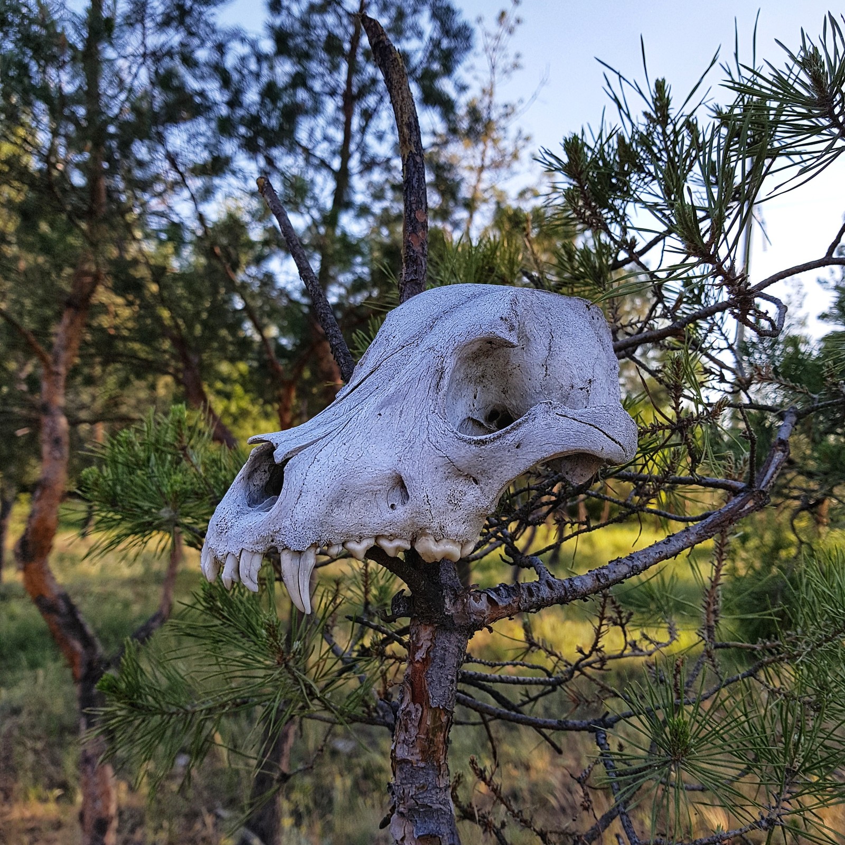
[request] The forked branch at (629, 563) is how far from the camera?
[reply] 378 mm, roughly.
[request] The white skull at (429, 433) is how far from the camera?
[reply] 339 mm, roughly.
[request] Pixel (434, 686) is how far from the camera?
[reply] 353 mm, roughly.
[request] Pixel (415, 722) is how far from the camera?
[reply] 354 mm, roughly.
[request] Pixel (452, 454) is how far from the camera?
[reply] 334 mm, roughly.
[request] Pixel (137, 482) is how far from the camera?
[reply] 503 mm, roughly.
